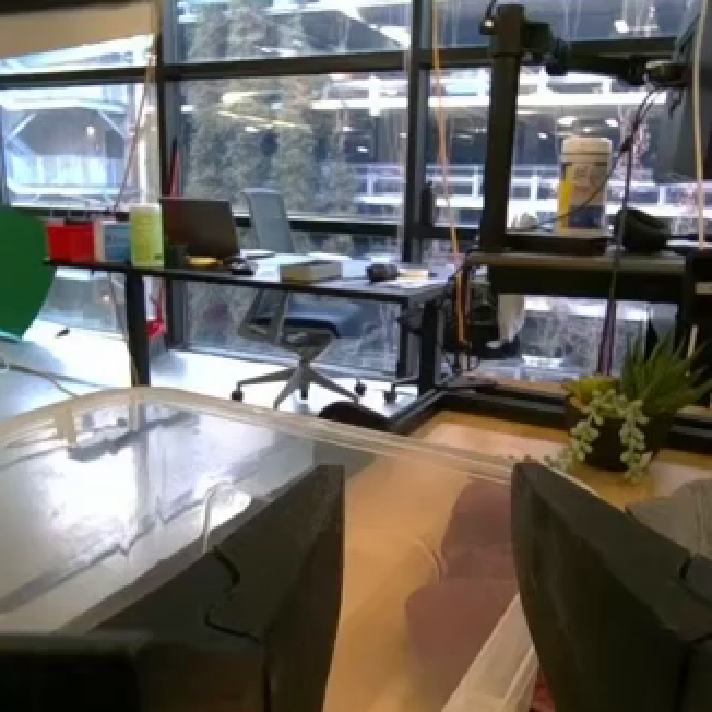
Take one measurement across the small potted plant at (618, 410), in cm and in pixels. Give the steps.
True size ≈ 13.7 cm
Opposite edges: (579, 459), (672, 343)
Size in pixels = √((672 - 579)² + (459 - 343)²) = 149 px
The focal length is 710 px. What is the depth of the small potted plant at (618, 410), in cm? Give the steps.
Depth = focal length × true size / size in pixels = 710 × 13.7 / 149 = 65.3 cm
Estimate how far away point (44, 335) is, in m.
4.643
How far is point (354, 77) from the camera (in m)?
3.613
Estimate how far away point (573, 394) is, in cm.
68.2
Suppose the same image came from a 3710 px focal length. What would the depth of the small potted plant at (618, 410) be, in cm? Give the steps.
Depth = focal length × true size / size in pixels = 3710 × 13.7 / 149 = 341.1 cm
